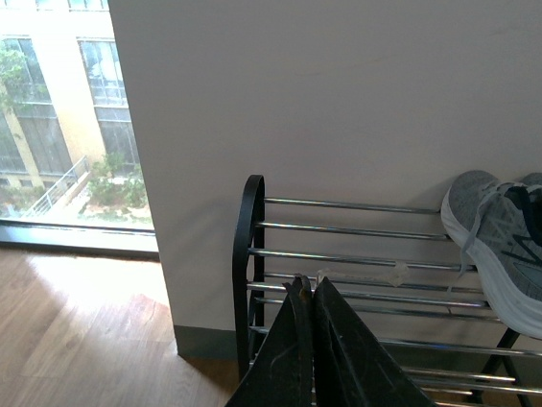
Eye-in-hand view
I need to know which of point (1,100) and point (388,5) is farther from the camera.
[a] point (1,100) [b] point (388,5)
[a]
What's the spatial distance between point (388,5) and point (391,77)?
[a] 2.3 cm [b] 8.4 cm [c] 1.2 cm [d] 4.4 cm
[b]
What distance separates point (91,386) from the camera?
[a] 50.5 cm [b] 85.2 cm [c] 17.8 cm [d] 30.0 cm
[b]
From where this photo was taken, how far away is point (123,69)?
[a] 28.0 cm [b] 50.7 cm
[b]
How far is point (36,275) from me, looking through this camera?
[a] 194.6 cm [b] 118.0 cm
[b]
